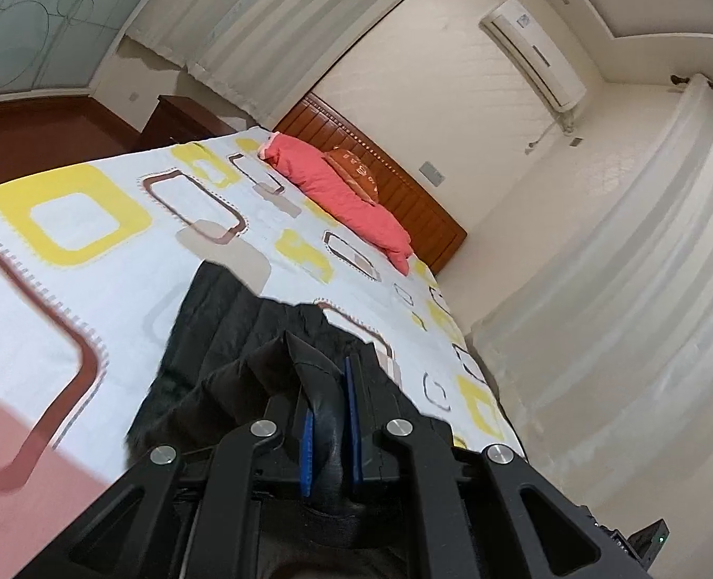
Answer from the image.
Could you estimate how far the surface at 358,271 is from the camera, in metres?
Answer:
It's about 1.106 metres away.
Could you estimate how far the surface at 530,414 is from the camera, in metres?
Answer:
It's about 0.992 metres away.
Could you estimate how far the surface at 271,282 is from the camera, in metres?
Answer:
It's about 0.650 metres away.
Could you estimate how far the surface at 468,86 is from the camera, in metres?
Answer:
It's about 1.699 metres away.
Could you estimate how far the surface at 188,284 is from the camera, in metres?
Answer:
It's about 0.452 metres away.
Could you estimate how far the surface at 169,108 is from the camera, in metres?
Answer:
It's about 1.314 metres away.
